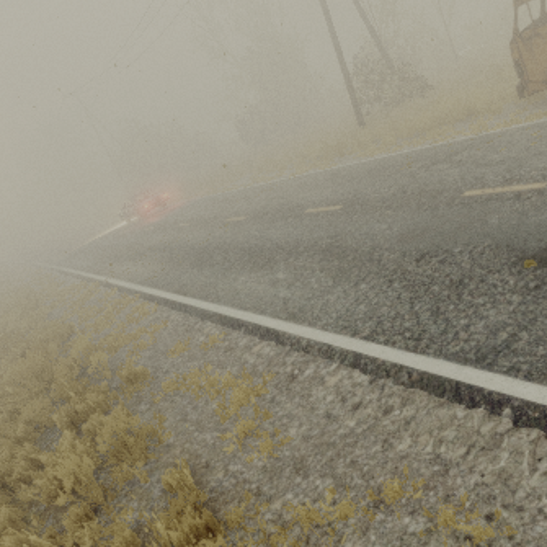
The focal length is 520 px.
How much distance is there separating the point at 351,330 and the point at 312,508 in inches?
97.2

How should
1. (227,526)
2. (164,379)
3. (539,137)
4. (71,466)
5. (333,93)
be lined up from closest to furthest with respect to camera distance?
(227,526) → (71,466) → (164,379) → (539,137) → (333,93)

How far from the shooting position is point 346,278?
25.3 feet

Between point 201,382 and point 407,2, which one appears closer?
point 201,382

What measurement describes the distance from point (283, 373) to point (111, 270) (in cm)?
1459

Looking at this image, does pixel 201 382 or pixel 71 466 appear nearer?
pixel 71 466

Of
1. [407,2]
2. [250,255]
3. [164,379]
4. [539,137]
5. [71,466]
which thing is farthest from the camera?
[407,2]

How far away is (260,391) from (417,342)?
6.69ft

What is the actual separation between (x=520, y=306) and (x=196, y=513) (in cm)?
350

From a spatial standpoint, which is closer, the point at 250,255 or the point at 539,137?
the point at 539,137

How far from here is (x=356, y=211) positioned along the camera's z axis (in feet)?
34.3

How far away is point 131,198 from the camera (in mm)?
31106

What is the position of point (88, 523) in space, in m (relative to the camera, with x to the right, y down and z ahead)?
(-1.81, 2.48, 5.51)

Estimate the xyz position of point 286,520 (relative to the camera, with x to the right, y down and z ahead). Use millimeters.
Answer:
(128, 2010, 4360)

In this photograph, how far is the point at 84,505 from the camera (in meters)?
5.77

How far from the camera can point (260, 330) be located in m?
7.92

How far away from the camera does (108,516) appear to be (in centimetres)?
579

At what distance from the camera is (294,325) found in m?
7.30

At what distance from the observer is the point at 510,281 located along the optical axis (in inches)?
210

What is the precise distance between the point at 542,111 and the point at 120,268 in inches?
567

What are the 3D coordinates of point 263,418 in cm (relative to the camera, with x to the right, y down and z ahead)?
(-8, 158, 581)
